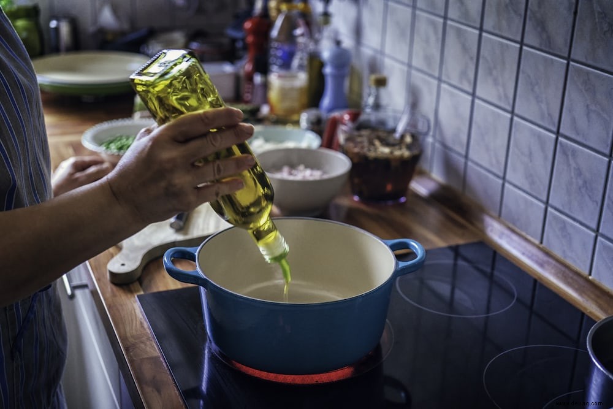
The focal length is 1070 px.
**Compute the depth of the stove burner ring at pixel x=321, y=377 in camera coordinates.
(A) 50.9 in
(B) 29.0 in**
A

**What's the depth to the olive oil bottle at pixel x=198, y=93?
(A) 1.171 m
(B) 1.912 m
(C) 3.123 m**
A

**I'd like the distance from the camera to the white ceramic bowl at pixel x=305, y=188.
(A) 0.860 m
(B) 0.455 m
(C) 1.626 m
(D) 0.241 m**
C

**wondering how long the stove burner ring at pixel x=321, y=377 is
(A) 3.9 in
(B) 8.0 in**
B

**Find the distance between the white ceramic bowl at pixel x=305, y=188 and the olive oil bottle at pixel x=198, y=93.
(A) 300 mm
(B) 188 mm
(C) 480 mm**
C

